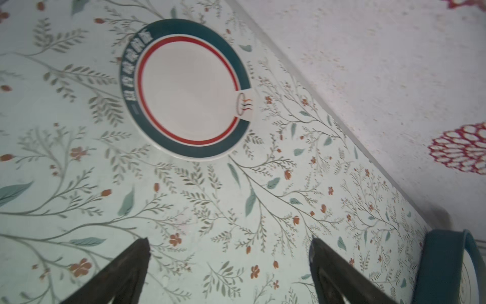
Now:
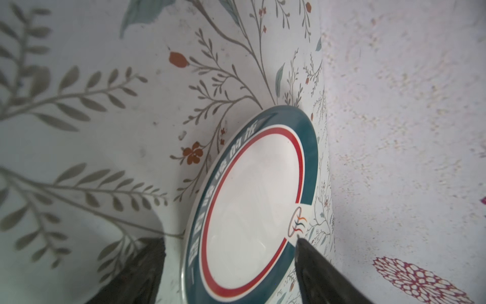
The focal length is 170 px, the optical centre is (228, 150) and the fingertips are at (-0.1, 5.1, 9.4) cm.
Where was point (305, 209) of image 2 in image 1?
[248, 93]
